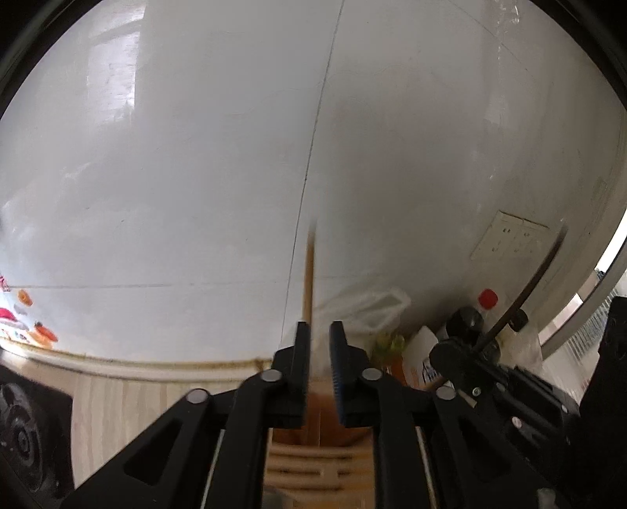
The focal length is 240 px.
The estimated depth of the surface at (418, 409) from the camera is 6.5 cm.
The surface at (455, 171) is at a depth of 18.5 cm.
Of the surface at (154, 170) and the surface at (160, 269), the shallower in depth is the surface at (154, 170).
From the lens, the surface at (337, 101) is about 12.8 cm away.
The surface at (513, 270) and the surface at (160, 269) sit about 56.7 cm from each other.
